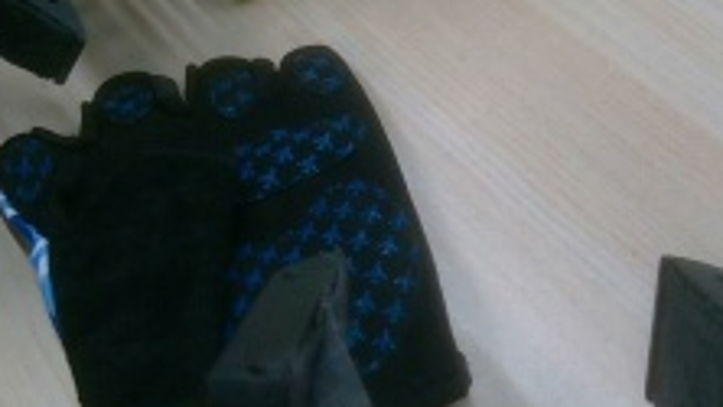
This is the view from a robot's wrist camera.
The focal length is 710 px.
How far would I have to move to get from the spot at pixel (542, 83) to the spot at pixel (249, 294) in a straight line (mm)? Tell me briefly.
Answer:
I'd say 95mm.
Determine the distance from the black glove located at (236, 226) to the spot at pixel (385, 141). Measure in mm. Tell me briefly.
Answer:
I get 40mm.
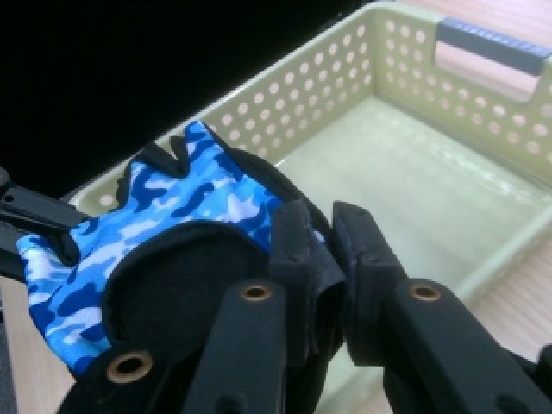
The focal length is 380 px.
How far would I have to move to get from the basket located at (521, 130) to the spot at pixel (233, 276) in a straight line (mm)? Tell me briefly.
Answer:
I'd say 247mm.
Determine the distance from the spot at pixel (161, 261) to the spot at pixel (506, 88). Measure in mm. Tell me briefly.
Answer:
I get 335mm.
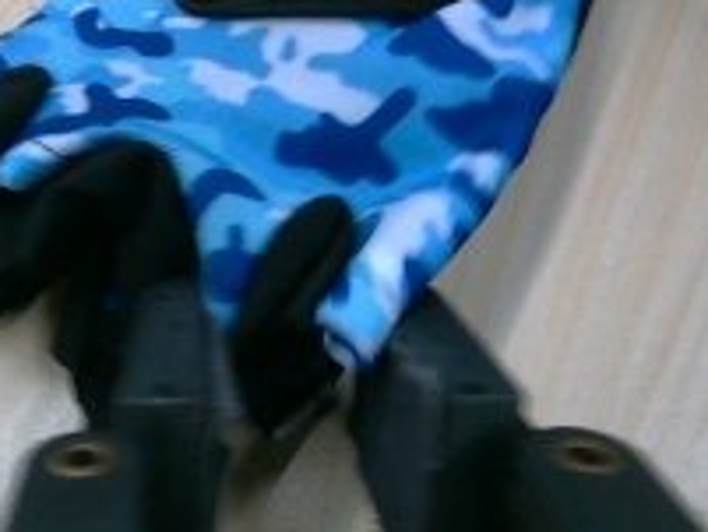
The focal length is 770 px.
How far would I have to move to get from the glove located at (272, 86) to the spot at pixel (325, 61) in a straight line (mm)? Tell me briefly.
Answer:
I'd say 9mm.
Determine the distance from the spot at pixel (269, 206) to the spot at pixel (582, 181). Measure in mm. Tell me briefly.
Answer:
I get 64mm.
